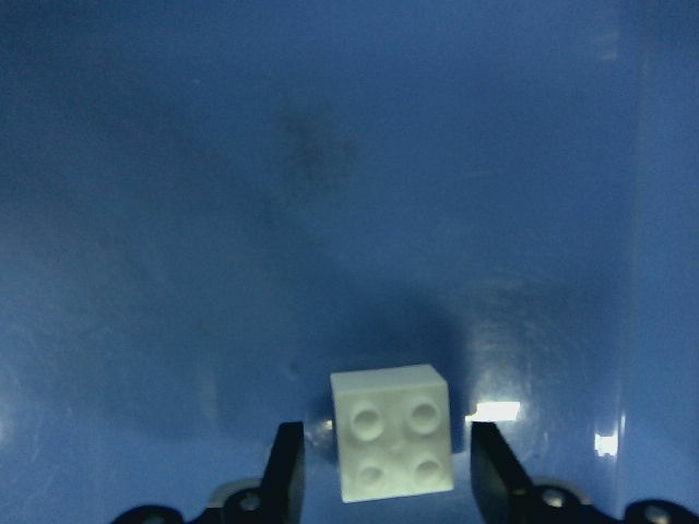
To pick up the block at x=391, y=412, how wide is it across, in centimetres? About 3.3 cm.
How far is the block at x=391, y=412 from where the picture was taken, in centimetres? About 14.6 cm.
